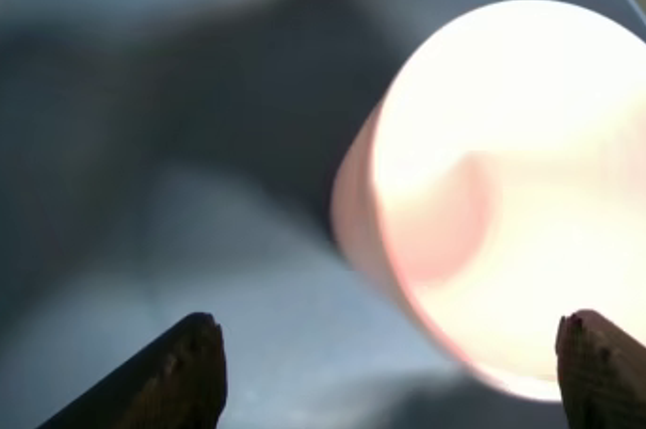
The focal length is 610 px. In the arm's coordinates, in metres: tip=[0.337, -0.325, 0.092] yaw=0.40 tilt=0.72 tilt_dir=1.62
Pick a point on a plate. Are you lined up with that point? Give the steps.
Plate: at (179, 49)
Spot straight below the gripper: (292, 302)
Offset right in the image: about -0.037 m
Offset up in the image: about 0.072 m
Image right, in the arm's axes = (cos(yaw), sin(yaw)) = (cos(0.40), sin(0.40)) = (0.921, 0.389)
Image up, in the arm's axes = (-sin(yaw), cos(yaw)) = (-0.389, 0.921)
Move = offset right * image right + offset up * image up = -0.037 * (0.921, 0.389) + 0.072 * (-0.389, 0.921) = (-0.062, 0.052) m
Target = tip + move = (0.337, -0.325) + (-0.062, 0.052) = (0.275, -0.273) m
Distance to move = sqrt((-0.062)^2 + 0.052^2) = 0.081 m
Lined up (within 0.02 m)? 0.081 >= 0.02, so no
